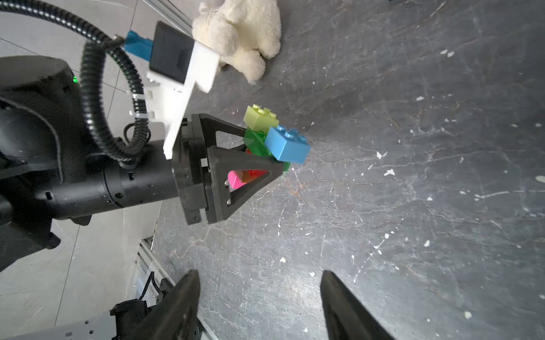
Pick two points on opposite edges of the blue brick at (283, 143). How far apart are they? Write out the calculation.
Physical size ≈ 4.5 cm
Edge pixels: (265, 139), (309, 150)
Size in pixels = √((309 - 265)² + (150 - 139)²) = 45 px
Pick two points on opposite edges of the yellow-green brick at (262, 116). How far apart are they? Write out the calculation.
Physical size ≈ 2.7 cm
Edge pixels: (257, 131), (265, 108)
Size in pixels = √((265 - 257)² + (131 - 108)²) = 24 px
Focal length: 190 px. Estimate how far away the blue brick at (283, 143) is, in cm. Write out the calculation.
Depth = focal length · physical size / size in pixels = 190 · 4.5 / 45 = 19.0 cm
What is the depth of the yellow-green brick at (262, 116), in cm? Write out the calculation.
Depth = focal length · physical size / size in pixels = 190 · 2.7 / 24 = 21.4 cm
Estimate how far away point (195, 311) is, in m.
0.085
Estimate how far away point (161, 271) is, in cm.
55.6
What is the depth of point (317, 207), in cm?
29.1
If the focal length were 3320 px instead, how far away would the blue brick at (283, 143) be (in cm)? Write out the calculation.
Depth = focal length · physical size / size in pixels = 3320 · 4.5 / 45 = 332.0 cm
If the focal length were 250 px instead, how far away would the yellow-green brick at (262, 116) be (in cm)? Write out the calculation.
Depth = focal length · physical size / size in pixels = 250 · 2.7 / 24 = 28.1 cm
